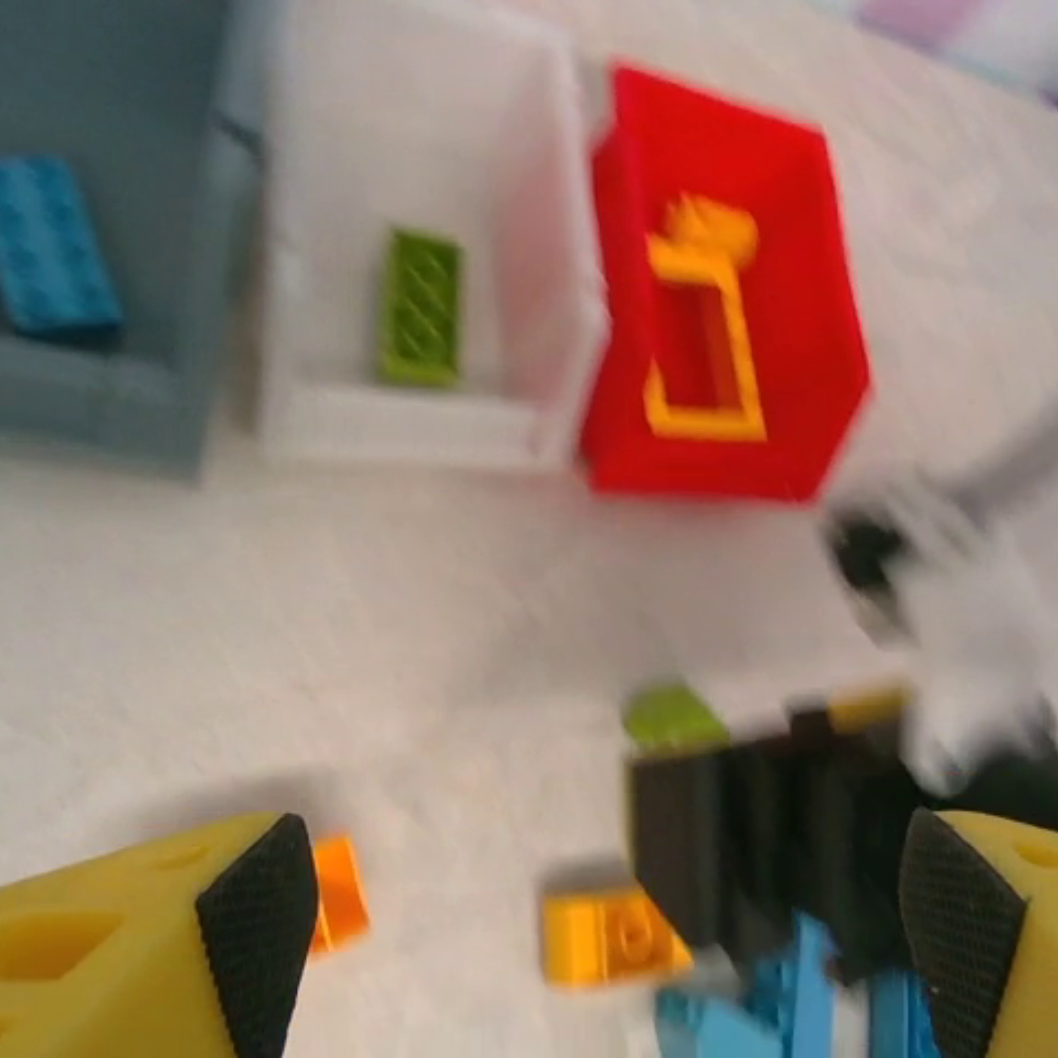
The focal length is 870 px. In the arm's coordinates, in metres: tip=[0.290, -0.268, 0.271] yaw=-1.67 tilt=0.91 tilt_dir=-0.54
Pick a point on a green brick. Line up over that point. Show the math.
Green brick: at (422, 305)
Going straight down, the gripper lands at: (261, 843)
Error right in the image ≈ 0.035 m
Error up in the image ≈ 0.213 m
Image right, in the arm's axes = (cos(yaw), sin(yaw)) = (cos(-1.67), sin(-1.67)) = (-0.099, -0.995)
Image up, in the arm's axes = (-sin(yaw), cos(yaw)) = (0.995, -0.099)
Move = error right × image right + error up × image up = 0.035 × (-0.099, -0.995) + 0.213 × (0.995, -0.099) = (0.208, -0.056) m
Target = tip + move = (0.290, -0.268) + (0.208, -0.056) = (0.498, -0.324) m
Length of the move = √(0.208² + (-0.056)²) = 0.215 m
Lined up already (within 0.02 m)? 0.215 ≥ 0.02, so no
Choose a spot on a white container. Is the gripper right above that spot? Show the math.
White container: at (331, 422)
Going straight down, the gripper lands at: (261, 843)
Error right in the image ≈ 0.001 m
Error up in the image ≈ 0.143 m
Image right, in the arm's axes = (cos(yaw), sin(yaw)) = (cos(-1.67), sin(-1.67)) = (-0.099, -0.995)
Image up, in the arm's axes = (-sin(yaw), cos(yaw)) = (0.995, -0.099)
Move = error right × image right + error up × image up = 0.001 × (-0.099, -0.995) + 0.143 × (0.995, -0.099) = (0.142, -0.015) m
Target = tip + move = (0.290, -0.268) + (0.142, -0.015) = (0.432, -0.283) m
Length of the move = √(0.142² + (-0.015)²) = 0.143 m
Lined up (within 0.02 m)? 0.143 ≥ 0.02, so no
